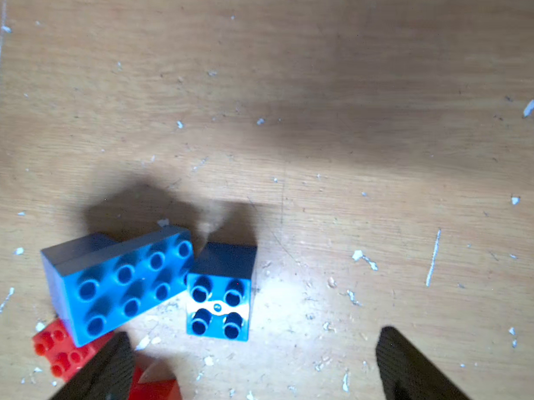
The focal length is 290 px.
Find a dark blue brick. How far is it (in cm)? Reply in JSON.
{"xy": [218, 307], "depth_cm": 13.9}
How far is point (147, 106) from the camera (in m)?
0.168
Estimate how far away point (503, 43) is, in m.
0.144
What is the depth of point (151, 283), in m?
0.145
